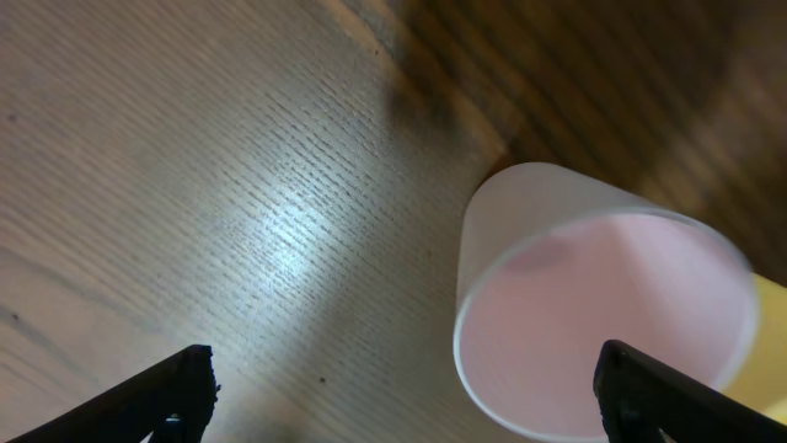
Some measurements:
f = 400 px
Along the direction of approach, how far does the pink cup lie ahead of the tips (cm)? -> ~7.7 centimeters
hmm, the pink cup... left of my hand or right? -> right
